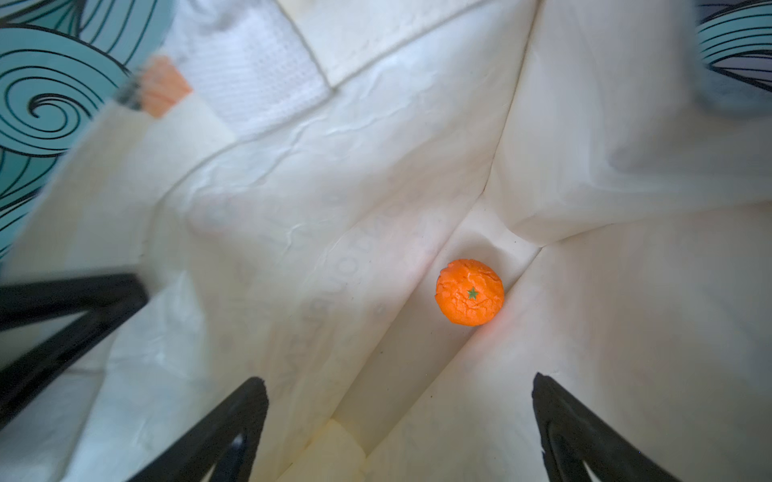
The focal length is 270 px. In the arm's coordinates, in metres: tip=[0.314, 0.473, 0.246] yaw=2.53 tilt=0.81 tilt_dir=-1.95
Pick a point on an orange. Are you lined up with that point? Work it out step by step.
Orange: at (469, 292)
Spot straight below the gripper: (440, 349)
Offset right in the picture ≈ 0.035 m
Offset up in the picture ≈ 0.054 m
Picture right, in the arm's axes = (cos(yaw), sin(yaw)) = (cos(2.53), sin(2.53)) = (-0.819, 0.574)
Picture up, in the arm's axes = (-sin(yaw), cos(yaw)) = (-0.574, -0.819)
Move = offset right × picture right + offset up × picture up = 0.035 × (-0.819, 0.574) + 0.054 × (-0.574, -0.819) = (-0.060, -0.024) m
Goal = tip + move = (0.314, 0.473) + (-0.060, -0.024) = (0.254, 0.449) m
Length of the move = √((-0.060)² + (-0.024)²) = 0.065 m
Lined up (within 0.02 m)? 0.065 ≥ 0.02, so no
